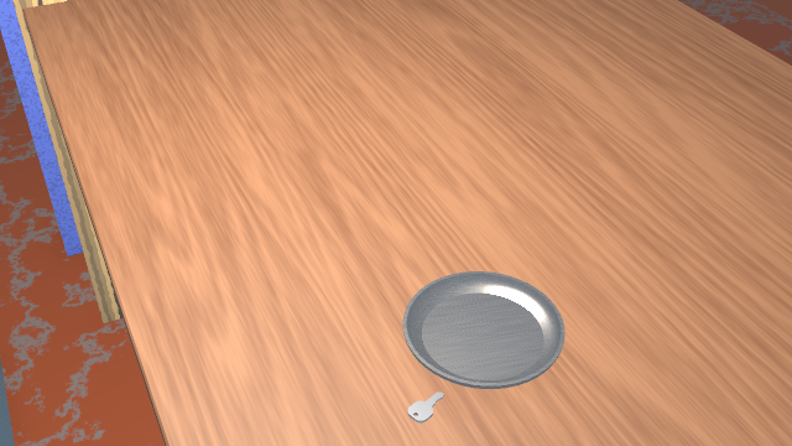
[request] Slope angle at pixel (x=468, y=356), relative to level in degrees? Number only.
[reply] 0
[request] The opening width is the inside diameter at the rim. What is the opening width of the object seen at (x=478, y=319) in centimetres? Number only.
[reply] 14.3
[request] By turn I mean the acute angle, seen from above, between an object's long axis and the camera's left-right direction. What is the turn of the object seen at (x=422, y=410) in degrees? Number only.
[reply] 46
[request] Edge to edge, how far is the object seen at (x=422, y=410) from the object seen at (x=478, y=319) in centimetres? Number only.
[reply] 1.1
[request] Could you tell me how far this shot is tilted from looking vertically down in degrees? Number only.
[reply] 52
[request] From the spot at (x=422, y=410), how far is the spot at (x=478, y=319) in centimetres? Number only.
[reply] 12.3
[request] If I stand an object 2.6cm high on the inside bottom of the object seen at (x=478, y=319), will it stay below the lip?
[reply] no
